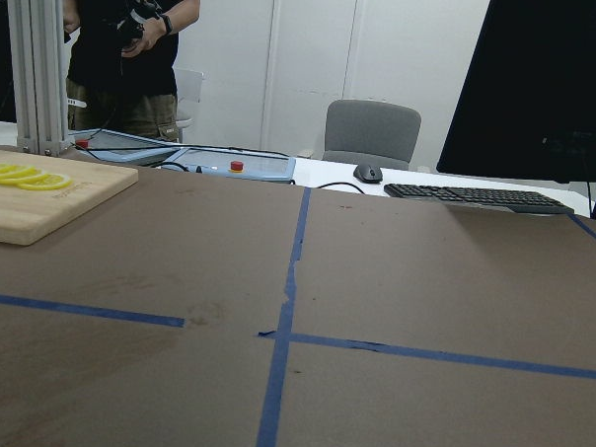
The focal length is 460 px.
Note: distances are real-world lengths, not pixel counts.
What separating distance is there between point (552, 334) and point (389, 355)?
15.2cm

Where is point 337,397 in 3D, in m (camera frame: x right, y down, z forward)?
(0.024, 0.104, 0.273)

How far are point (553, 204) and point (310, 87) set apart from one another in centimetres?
163.9

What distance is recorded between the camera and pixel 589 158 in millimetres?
790

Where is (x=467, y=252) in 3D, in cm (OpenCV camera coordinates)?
(19.3, 3.3, 52.2)

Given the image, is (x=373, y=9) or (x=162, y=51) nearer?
(x=162, y=51)

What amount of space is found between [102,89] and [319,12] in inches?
50.00

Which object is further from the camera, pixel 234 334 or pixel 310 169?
pixel 310 169

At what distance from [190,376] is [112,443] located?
6.0 centimetres

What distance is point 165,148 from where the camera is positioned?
113.2 cm

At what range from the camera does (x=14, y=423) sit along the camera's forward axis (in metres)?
0.23

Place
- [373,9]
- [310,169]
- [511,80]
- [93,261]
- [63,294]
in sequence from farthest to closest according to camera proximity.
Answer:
1. [373,9]
2. [310,169]
3. [511,80]
4. [93,261]
5. [63,294]

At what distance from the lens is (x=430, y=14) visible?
2.33 metres

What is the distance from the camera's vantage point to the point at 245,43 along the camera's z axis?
2.42 m

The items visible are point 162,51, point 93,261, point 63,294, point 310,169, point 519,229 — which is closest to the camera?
point 63,294

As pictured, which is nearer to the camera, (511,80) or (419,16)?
(511,80)

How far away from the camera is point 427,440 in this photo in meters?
0.25

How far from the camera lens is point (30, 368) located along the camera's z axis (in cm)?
26.5

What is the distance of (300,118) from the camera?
8.373ft

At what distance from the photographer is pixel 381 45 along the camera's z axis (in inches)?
94.33

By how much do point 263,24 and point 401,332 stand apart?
2337 mm

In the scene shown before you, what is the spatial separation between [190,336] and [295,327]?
76mm

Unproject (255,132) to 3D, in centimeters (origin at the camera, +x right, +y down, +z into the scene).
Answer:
(-24.4, -51.6, 258.6)
